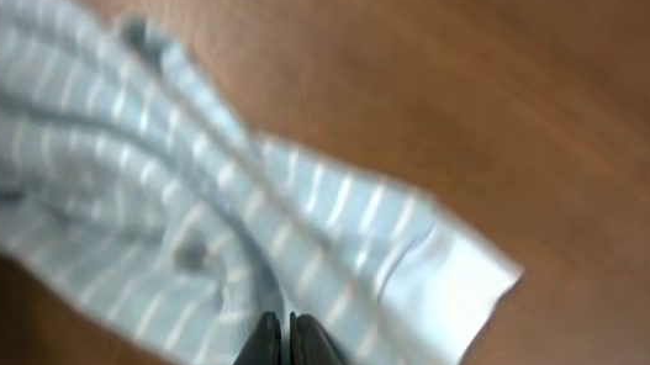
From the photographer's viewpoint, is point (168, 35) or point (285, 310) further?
point (168, 35)

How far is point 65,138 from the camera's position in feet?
0.42

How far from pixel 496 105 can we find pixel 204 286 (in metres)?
0.11

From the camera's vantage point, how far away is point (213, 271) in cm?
12.6

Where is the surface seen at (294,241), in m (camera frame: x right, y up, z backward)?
(-0.010, -0.018, -0.125)

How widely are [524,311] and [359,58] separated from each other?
0.324 ft

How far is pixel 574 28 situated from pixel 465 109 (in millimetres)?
46

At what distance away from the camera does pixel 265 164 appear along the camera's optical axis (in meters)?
0.13

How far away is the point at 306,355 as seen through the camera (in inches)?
2.74

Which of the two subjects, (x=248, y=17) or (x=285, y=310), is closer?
(x=285, y=310)

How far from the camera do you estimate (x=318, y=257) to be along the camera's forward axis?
0.408ft

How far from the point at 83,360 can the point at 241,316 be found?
6.1 cm

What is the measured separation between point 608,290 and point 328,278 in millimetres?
88

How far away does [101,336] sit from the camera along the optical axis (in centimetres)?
13.1

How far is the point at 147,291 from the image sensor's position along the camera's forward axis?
0.13 m

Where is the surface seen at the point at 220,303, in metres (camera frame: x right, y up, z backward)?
(-0.034, -0.039, -0.126)

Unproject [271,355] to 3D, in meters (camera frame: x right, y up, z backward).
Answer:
(-0.009, -0.031, -0.070)

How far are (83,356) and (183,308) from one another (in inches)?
1.66

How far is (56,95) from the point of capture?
0.438 ft

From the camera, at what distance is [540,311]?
0.426 feet
